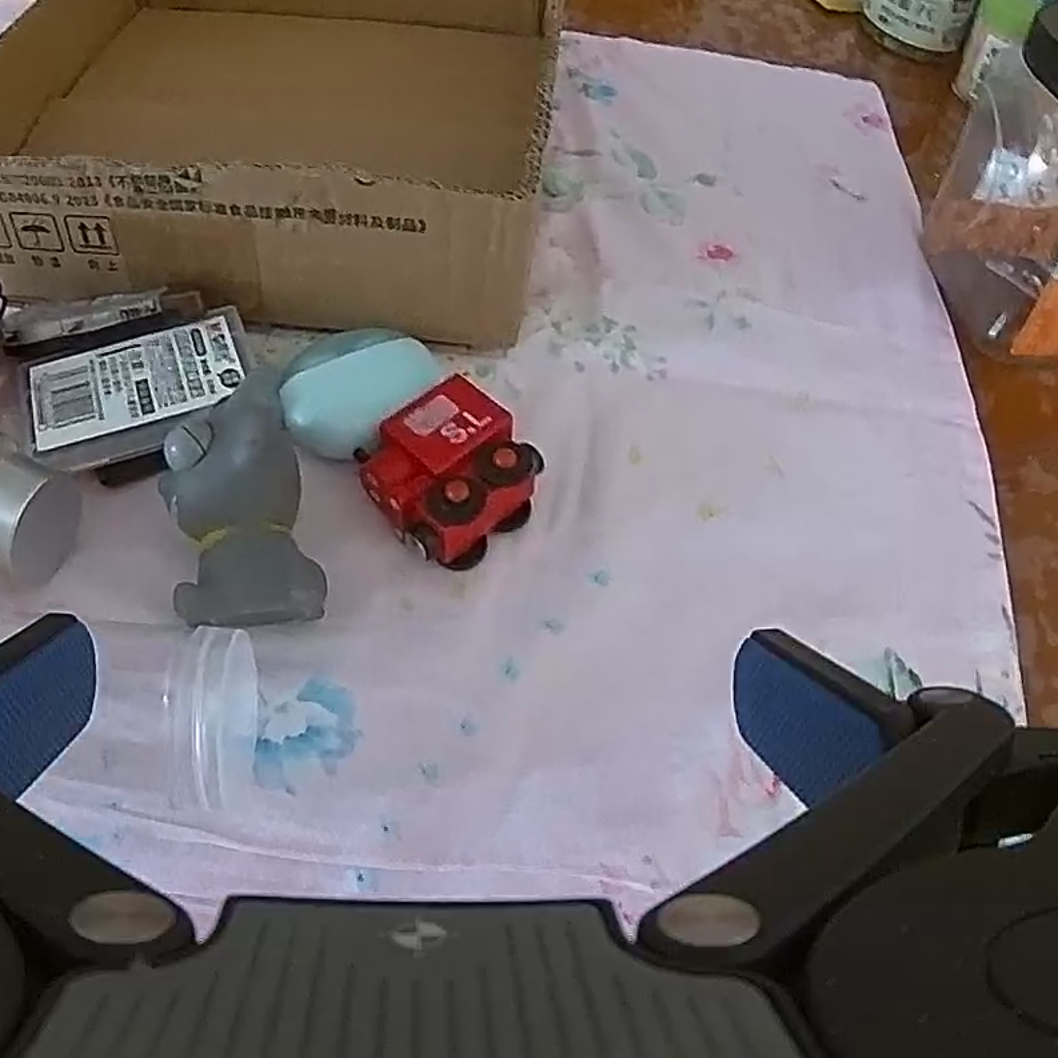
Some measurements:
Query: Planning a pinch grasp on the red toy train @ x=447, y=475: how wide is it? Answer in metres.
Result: 0.052 metres
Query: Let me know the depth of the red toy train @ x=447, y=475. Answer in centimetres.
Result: 31.3 centimetres
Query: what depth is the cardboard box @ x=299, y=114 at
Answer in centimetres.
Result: 46.4 centimetres
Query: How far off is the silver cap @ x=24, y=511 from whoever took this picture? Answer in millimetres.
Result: 283 millimetres
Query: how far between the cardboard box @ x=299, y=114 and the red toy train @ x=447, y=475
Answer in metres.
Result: 0.231 metres
